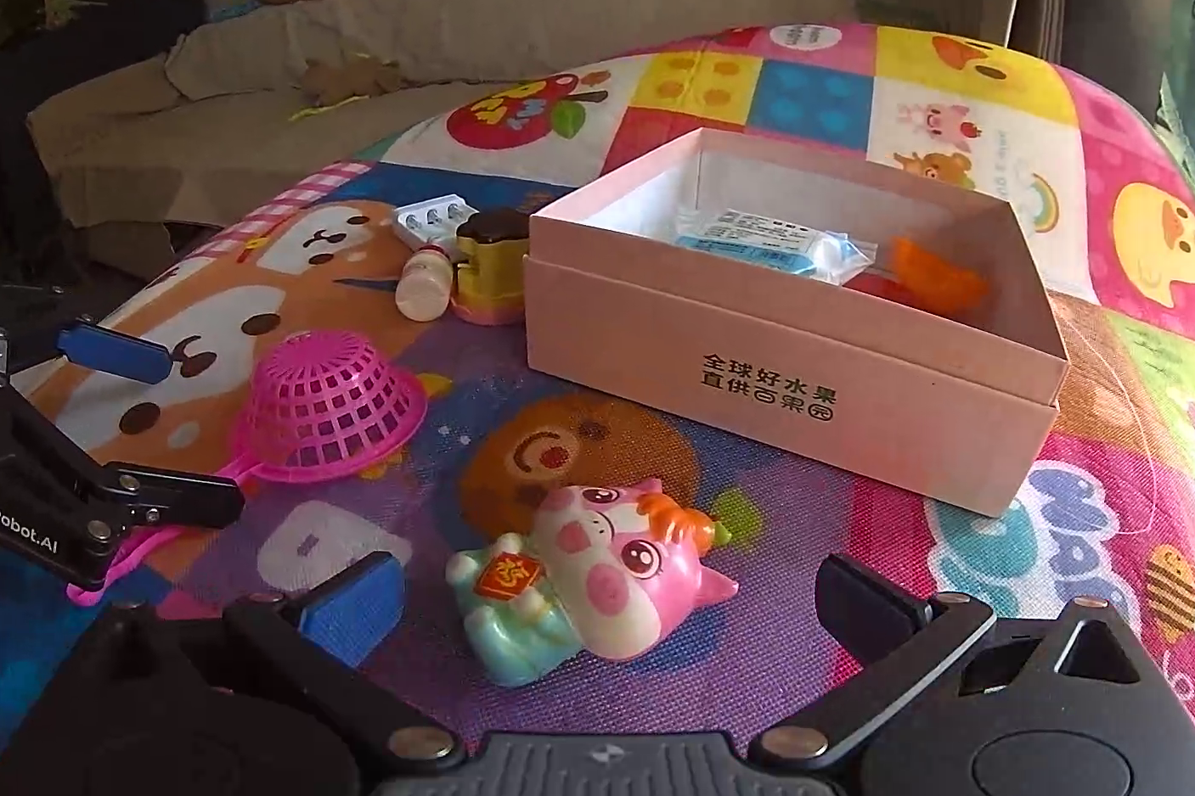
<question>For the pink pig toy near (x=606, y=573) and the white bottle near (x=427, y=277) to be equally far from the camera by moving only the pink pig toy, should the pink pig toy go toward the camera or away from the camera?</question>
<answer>Away from the camera.</answer>
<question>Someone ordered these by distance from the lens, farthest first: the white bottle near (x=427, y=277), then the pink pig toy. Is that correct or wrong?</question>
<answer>Correct.</answer>
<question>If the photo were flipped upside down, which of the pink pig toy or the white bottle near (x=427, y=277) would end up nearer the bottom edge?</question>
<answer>The white bottle.</answer>
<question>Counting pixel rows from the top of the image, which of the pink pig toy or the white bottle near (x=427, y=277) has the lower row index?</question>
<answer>The white bottle.</answer>
